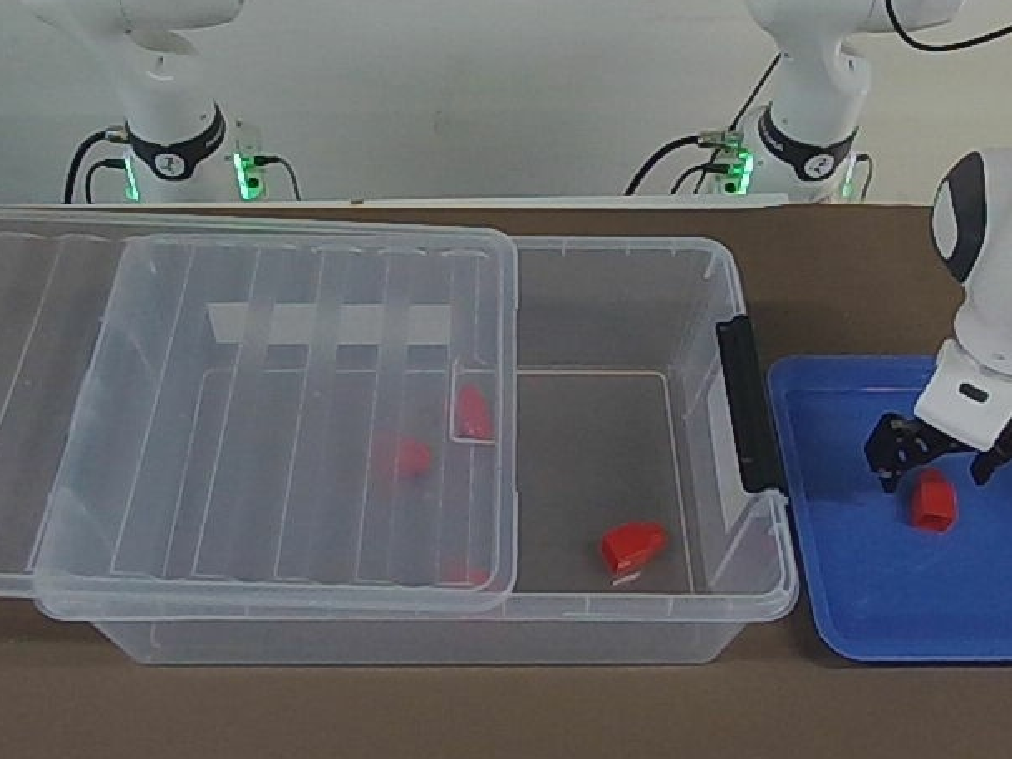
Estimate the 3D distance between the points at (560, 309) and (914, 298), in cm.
40.5
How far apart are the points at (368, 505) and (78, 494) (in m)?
0.228
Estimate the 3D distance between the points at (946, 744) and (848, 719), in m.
0.083
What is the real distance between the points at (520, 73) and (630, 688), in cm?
126.7
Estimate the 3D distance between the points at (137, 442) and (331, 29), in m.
1.143
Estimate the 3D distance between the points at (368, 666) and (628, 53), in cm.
129.6
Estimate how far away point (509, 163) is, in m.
2.010
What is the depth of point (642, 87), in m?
1.861
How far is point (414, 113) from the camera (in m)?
1.903
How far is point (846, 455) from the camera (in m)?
1.038
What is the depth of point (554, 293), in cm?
117.2
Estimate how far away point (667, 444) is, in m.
1.048
